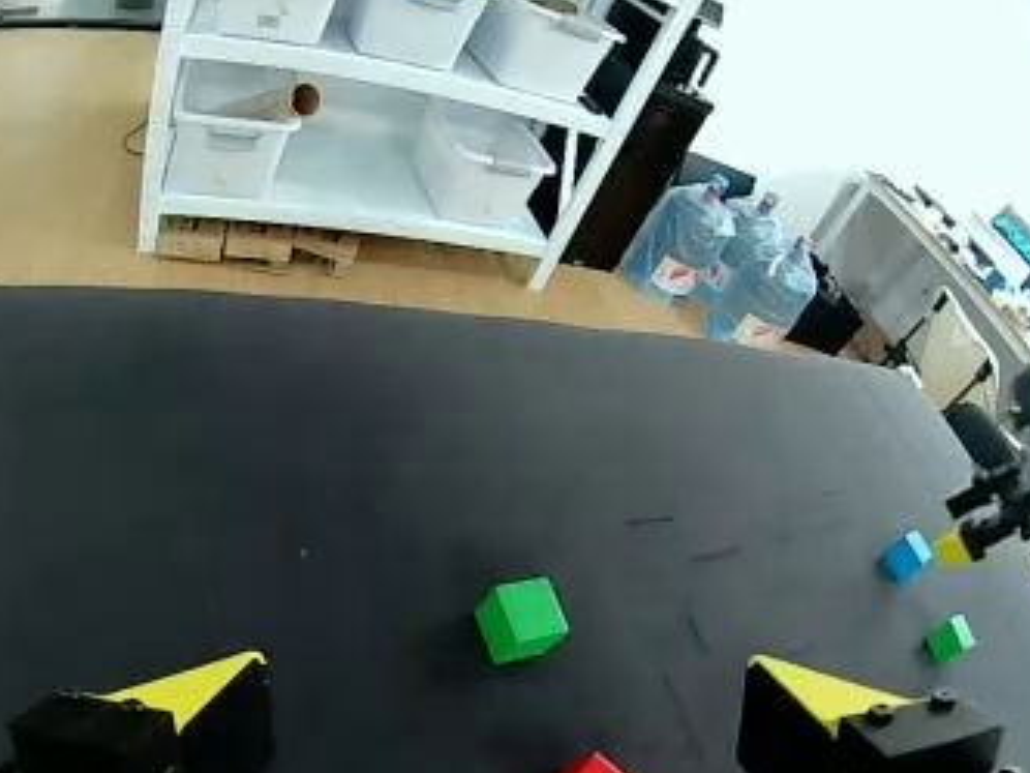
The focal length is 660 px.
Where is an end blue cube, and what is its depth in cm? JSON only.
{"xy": [904, 560], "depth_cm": 47.6}
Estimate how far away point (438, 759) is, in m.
0.26
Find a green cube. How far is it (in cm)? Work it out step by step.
Pixel: (519, 616)
Endpoints: (481, 634), (560, 605)
Size in the image = sqrt((560 - 481)^2 + (634 - 605)^2) = 84 px
True size ≈ 4.0 cm
Distance from the camera = focal length * true size / size in the image = 660 * 4.0 / 84 = 31.4 cm
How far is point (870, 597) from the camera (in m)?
0.45
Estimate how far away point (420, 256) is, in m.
1.81
